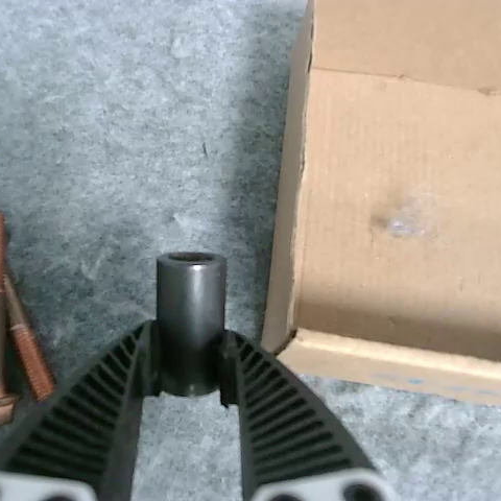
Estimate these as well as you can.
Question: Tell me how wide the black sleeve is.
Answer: 2 centimeters

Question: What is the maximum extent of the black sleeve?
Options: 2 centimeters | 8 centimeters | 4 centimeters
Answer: 4 centimeters

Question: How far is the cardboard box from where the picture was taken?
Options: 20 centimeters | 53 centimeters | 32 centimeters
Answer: 20 centimeters

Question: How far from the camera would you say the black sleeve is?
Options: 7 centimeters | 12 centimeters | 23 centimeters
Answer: 12 centimeters

